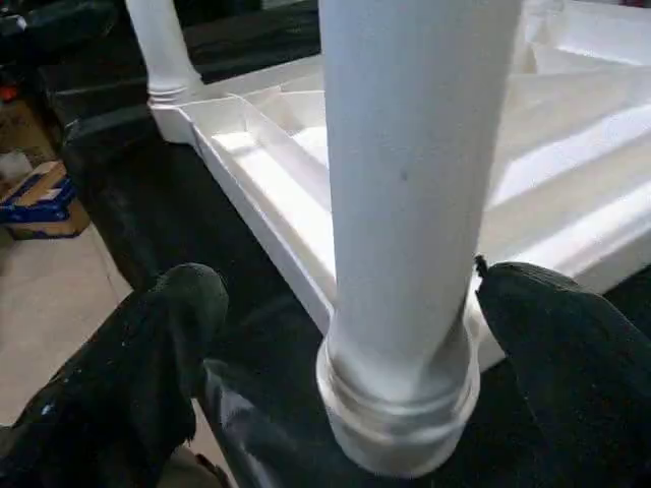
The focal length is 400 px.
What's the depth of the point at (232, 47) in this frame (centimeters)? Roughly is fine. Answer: 62
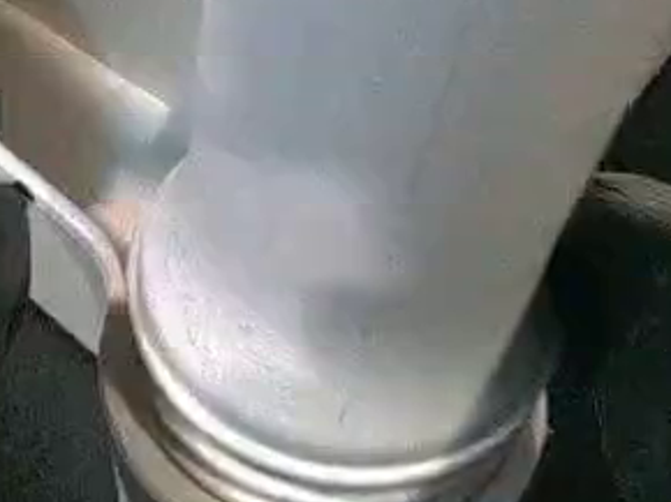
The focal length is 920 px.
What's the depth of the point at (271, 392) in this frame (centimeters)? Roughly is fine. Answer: 9
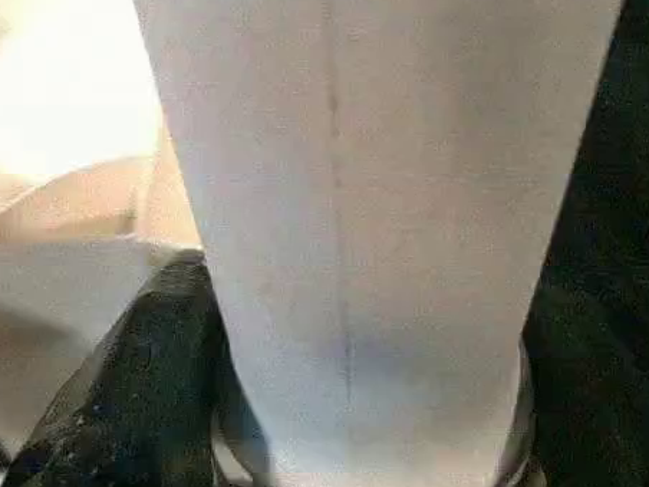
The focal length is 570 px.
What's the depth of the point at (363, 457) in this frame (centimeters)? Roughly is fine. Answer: 8
